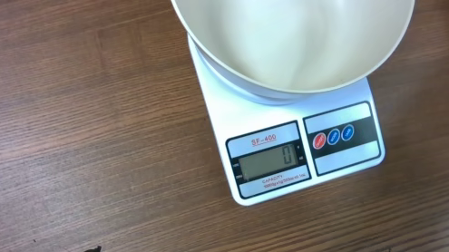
Longest side of the display at [272, 159] — how long? Use a full sentence. The estimate for the length of the display at [272, 159] is 5.0 cm.
To pick up the display at [272, 159], how wide is it across? Use a full sentence. The span of the display at [272, 159] from edge to edge is 1.9 cm.
